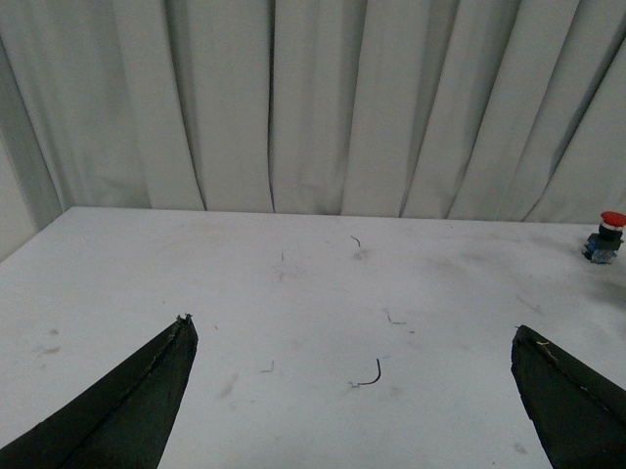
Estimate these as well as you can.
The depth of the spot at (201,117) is 59 centimetres.
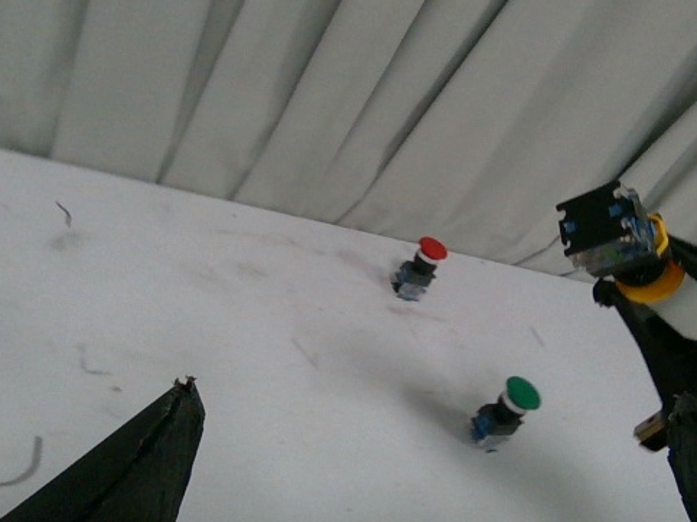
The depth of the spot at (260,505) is 41 centimetres.
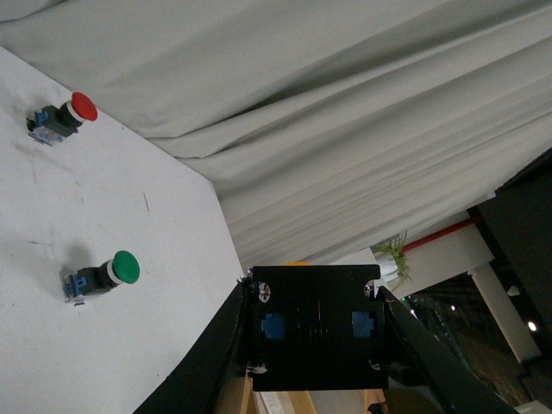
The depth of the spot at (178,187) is 79 centimetres.
